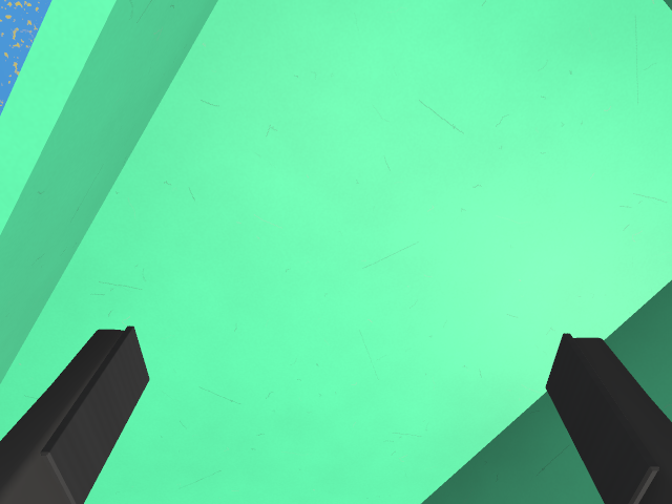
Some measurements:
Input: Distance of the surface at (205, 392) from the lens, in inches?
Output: 6.4in, roughly.
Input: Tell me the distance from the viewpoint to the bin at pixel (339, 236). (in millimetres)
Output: Around 140mm.
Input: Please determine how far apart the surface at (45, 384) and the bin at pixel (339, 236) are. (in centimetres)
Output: Around 11.8cm.
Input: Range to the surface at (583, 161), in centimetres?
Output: The depth is 13.7cm.
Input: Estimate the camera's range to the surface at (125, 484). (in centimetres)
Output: Roughly 17.8cm from the viewpoint.
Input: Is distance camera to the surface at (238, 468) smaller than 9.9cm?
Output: no
